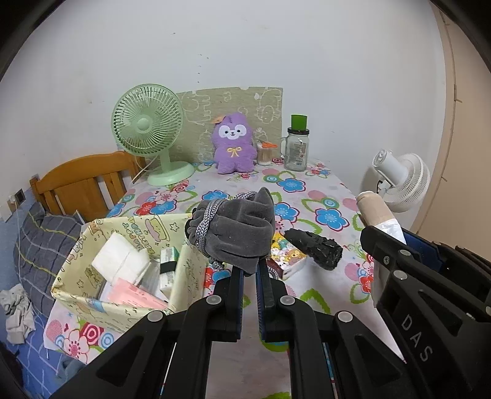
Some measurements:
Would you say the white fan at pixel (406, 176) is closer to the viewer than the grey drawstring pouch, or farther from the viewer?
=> farther
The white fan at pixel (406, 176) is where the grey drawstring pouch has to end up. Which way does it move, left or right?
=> right
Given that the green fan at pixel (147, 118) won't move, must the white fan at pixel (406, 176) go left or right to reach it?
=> left
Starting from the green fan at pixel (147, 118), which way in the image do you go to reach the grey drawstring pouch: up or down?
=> down
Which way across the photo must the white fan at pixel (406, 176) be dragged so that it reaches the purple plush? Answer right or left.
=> left
